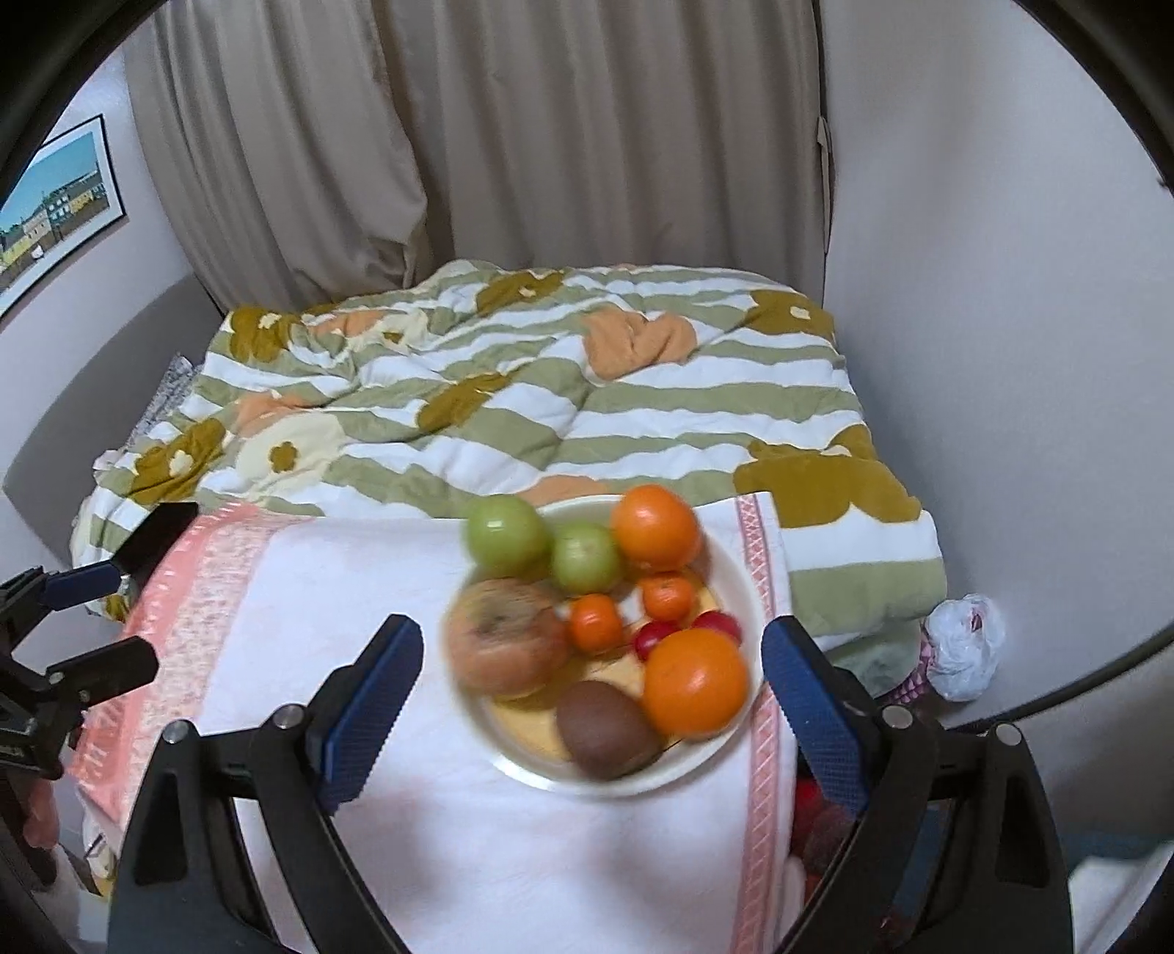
With a dark bar growing down from the image's top, would the large orange @ (655,527) stay uncovered longer than the brown kiwi?
=> no
If the picture were flipped upside down, would the large orange @ (655,527) be below the brown kiwi?
=> yes
